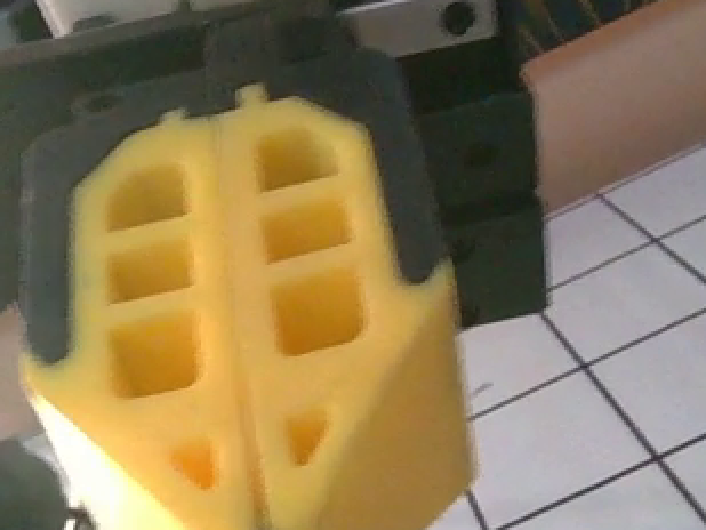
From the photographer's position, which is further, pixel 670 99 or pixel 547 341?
pixel 670 99

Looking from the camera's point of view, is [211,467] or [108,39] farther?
[108,39]

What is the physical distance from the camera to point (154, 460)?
95 millimetres

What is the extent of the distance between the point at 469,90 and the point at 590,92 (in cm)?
66.3

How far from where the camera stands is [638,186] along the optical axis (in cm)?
74.5

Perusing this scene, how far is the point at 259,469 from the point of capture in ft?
0.31

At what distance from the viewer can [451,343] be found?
4.12 inches

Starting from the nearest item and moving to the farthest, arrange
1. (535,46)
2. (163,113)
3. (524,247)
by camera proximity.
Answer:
(163,113) → (524,247) → (535,46)

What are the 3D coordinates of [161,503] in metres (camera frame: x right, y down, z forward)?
(-0.020, 0.025, 0.092)

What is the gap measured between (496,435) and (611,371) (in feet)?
0.27

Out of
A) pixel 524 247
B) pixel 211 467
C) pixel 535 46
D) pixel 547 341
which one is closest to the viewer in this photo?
pixel 211 467

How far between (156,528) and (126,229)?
37 mm

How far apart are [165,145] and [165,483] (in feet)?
0.16

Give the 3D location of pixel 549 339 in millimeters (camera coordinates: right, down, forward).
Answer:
(134, 51, 618)

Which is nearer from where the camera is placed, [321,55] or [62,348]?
[62,348]

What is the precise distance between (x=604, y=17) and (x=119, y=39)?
69.5 centimetres

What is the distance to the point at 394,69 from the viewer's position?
124 mm

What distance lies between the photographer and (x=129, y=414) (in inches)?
3.85

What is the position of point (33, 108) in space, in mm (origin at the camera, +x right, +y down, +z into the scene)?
(-50, -24, 140)

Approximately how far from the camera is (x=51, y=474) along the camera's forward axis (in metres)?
0.50

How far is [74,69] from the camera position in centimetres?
13.9

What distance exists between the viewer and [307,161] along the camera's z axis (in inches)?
4.76

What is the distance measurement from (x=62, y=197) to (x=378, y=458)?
54 millimetres
